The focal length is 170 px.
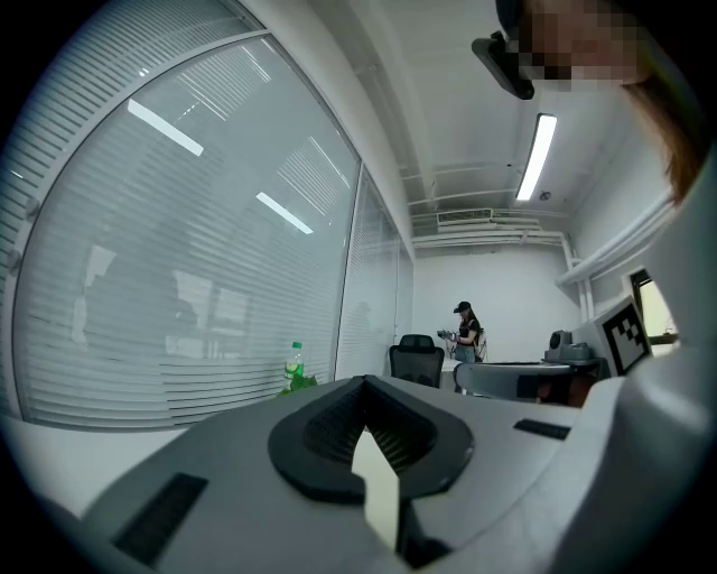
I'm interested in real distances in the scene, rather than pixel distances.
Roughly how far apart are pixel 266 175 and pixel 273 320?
1.630 feet

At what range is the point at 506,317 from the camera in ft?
7.333

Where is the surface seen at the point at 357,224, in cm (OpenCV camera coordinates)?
(-1.6, -41.5, 106.3)

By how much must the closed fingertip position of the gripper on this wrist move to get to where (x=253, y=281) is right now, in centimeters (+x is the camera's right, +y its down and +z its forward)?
(-33.0, -7.3, 35.2)

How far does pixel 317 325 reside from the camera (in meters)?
0.718

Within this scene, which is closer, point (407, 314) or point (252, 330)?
point (252, 330)

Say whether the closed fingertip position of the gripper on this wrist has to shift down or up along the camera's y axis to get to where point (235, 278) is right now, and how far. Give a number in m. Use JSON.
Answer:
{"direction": "up", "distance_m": 0.080}

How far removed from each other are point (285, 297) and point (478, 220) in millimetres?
2816

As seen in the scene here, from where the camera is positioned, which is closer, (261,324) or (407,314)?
(261,324)

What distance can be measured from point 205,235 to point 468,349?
8.502 feet

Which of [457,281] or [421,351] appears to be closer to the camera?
[421,351]

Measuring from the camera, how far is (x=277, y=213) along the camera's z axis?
1.736ft

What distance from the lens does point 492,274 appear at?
8.170 feet

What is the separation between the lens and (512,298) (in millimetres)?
2256

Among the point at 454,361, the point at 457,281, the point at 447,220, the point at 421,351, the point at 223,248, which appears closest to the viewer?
the point at 223,248

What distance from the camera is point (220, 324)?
364 millimetres

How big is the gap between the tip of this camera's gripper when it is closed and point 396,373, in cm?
149.9

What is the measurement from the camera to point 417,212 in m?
2.833

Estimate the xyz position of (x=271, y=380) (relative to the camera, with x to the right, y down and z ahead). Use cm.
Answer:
(-30.1, 31.4, 49.4)

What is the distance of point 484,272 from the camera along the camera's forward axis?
2.552 metres

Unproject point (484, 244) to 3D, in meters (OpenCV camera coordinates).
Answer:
(2.283, -0.799, 2.655)

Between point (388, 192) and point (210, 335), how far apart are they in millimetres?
1868

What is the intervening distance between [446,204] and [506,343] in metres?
2.528

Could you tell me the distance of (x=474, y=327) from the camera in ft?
6.454

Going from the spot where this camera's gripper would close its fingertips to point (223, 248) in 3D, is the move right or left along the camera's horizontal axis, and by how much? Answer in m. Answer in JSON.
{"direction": "left", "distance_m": 0.373}

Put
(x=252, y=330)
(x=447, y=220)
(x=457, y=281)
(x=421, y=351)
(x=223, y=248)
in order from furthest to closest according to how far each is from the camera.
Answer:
(x=457, y=281)
(x=447, y=220)
(x=421, y=351)
(x=252, y=330)
(x=223, y=248)

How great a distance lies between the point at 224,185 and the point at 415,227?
10.253 feet
